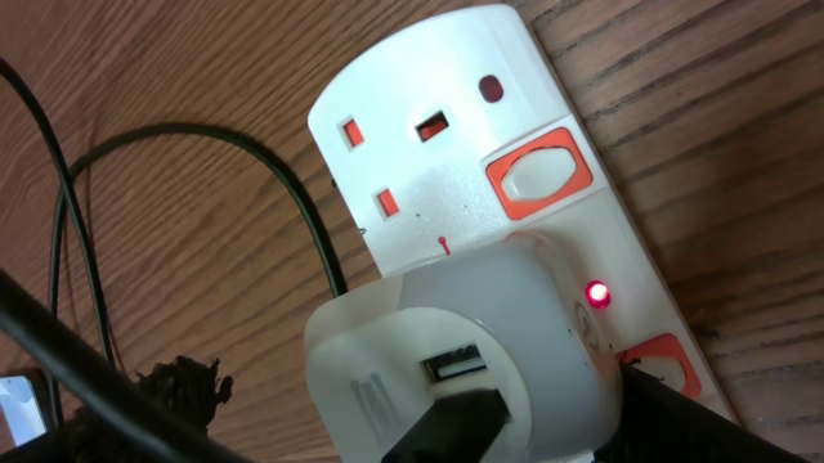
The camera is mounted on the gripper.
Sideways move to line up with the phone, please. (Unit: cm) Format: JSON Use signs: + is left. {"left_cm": 28.9}
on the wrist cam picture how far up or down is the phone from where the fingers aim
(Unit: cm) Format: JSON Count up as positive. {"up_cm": -17.3}
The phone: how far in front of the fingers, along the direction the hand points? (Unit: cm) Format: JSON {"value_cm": 15.6}
